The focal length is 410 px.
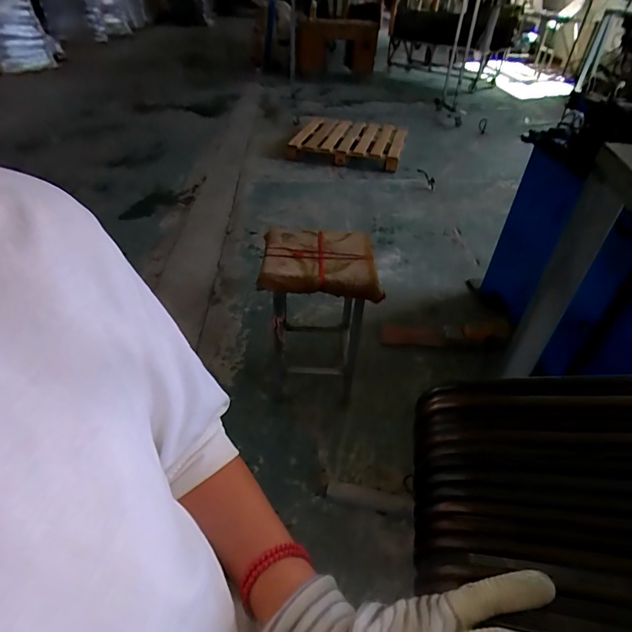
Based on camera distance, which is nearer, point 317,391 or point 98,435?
point 98,435

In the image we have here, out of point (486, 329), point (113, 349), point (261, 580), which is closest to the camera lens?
point (113, 349)

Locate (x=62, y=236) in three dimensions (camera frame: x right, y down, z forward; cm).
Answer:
(-11.8, -3.7, 18.9)

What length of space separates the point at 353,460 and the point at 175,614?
1324 millimetres

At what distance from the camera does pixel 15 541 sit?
0.14 meters

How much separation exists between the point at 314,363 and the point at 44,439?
151.5cm

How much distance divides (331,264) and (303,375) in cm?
50.7

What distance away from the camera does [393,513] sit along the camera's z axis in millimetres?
1303

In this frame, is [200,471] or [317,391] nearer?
[200,471]

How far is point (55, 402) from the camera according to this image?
0.17 meters

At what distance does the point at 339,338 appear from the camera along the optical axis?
1794 millimetres

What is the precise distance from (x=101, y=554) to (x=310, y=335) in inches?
63.65

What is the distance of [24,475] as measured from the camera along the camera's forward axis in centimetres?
15.2

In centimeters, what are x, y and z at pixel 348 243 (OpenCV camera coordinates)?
(11.7, -26.0, 145.1)

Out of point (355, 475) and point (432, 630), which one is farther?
point (355, 475)

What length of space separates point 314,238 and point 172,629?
1399 millimetres

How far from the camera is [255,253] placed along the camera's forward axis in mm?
2622

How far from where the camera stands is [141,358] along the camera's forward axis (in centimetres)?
23.8

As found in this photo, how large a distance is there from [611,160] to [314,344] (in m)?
1.30

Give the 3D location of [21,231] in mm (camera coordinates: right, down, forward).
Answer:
(-127, -36, 175)

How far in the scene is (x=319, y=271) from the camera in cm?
135.1

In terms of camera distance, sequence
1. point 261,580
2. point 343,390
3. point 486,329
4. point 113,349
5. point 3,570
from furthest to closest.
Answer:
point 486,329 → point 343,390 → point 261,580 → point 113,349 → point 3,570

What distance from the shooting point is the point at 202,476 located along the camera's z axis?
0.33m
